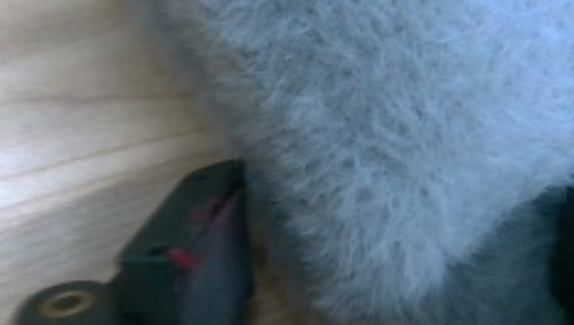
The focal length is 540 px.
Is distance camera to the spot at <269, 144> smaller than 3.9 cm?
no
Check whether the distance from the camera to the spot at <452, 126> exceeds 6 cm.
yes
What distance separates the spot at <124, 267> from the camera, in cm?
Roughly 6.8 cm.
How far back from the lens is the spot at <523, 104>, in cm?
That's 9.8 cm.
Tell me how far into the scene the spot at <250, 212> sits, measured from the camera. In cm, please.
10.1 cm or so.
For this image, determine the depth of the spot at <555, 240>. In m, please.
Roughly 0.089 m.
